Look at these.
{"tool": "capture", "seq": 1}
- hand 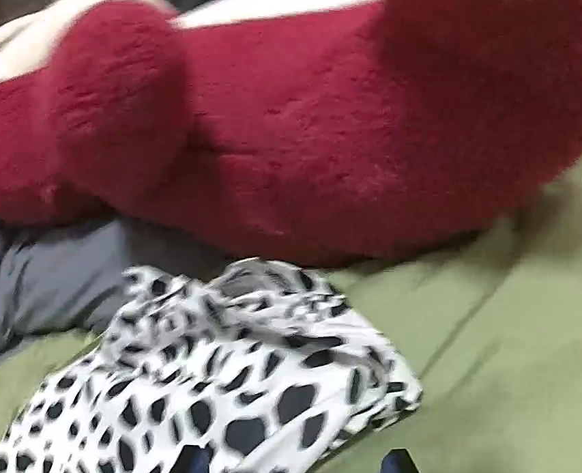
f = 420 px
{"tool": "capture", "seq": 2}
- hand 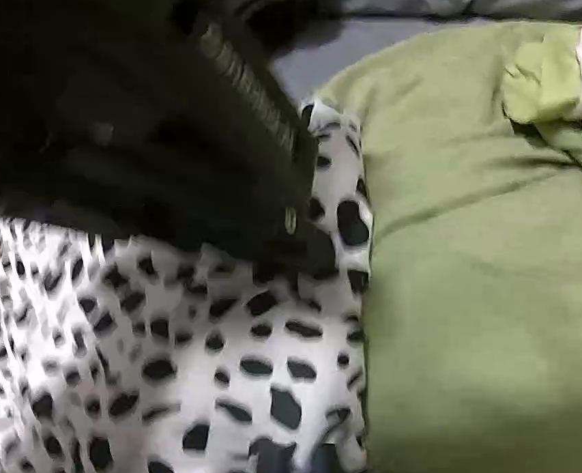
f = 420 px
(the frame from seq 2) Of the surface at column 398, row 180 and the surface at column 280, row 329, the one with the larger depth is the surface at column 398, row 180.
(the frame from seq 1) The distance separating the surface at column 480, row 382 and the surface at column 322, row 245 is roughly 11 centimeters.
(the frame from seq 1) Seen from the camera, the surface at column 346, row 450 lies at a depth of 13 centimeters.
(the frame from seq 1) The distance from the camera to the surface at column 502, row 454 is 11 centimeters.
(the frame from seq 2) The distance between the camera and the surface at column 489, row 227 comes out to 17 centimeters.
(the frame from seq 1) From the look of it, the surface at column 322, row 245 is 22 centimeters from the camera.
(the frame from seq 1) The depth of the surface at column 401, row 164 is 18 centimeters.
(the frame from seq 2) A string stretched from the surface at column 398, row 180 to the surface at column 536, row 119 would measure 8 centimeters.
